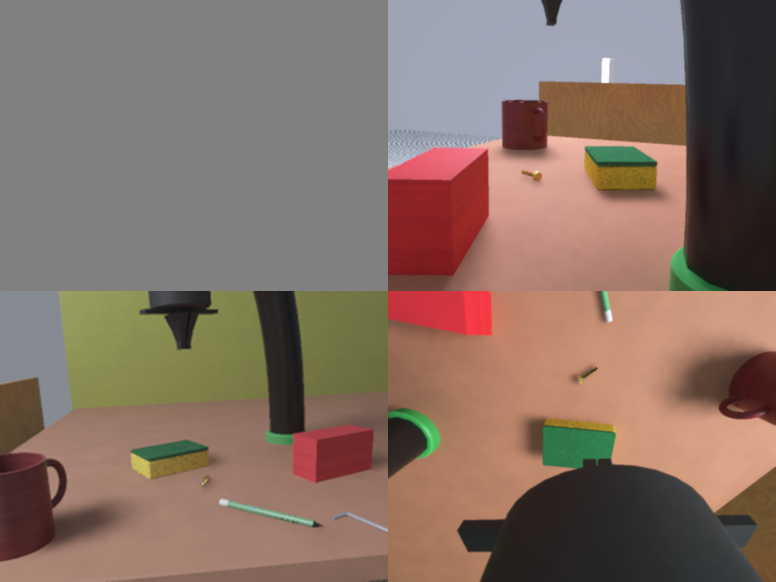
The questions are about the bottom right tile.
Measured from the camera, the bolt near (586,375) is 28.6 cm away.
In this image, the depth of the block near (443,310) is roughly 20.6 cm.
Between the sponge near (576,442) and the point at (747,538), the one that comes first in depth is the point at (747,538).
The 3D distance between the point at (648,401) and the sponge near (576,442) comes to 13.1 cm.
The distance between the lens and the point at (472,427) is 33.9 cm.
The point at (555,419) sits 32.3 cm from the camera.
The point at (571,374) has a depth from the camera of 29.4 cm.
